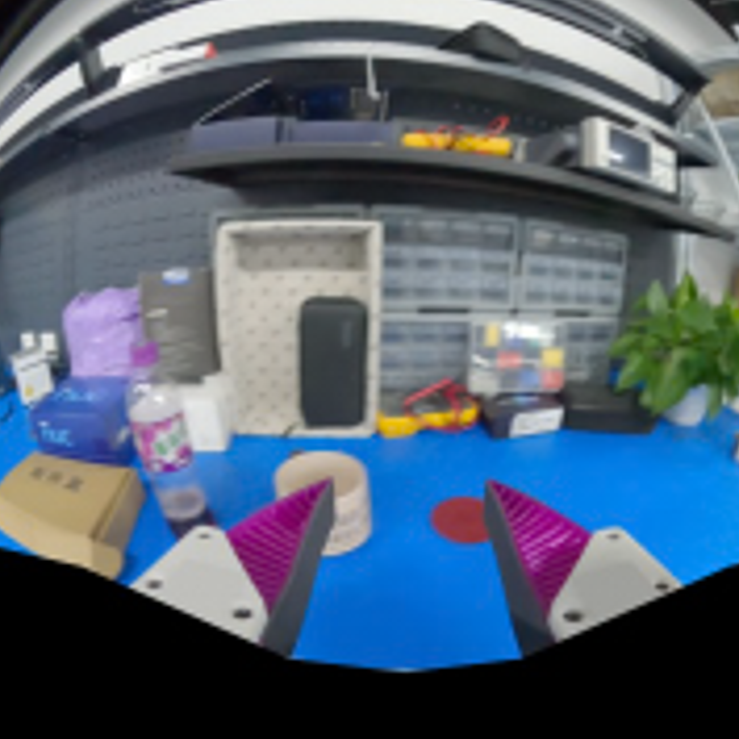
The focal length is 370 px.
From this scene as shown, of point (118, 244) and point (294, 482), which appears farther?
point (118, 244)

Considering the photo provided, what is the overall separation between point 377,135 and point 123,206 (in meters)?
0.662

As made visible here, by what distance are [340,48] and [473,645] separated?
0.835m

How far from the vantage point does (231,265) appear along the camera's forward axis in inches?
21.30

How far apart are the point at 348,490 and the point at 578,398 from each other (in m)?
0.445

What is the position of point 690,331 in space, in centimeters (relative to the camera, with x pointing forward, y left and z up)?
(45.6, -56.7, 5.4)

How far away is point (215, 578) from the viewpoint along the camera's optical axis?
0.264ft

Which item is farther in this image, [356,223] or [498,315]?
[498,315]

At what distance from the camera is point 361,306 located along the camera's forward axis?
55.2 centimetres

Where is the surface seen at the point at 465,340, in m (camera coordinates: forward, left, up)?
(0.679, -0.182, 0.055)

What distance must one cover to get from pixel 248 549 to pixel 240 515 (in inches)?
14.51

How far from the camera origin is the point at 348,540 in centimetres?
35.9

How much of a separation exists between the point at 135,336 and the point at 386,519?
1.752 feet

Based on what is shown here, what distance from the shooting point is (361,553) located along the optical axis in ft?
1.231

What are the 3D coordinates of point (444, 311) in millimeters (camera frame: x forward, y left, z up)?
(654, -137, 106)

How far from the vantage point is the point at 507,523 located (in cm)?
11.5

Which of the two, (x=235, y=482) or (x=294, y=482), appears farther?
(x=235, y=482)

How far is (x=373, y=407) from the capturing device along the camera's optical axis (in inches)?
23.80

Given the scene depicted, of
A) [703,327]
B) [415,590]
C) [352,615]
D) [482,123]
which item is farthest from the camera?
[482,123]

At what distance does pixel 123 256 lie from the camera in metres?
0.728

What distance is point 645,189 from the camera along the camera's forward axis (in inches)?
17.16

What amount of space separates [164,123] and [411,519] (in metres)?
0.972

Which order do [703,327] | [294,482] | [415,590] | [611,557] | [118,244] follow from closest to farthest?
[611,557], [415,590], [294,482], [703,327], [118,244]
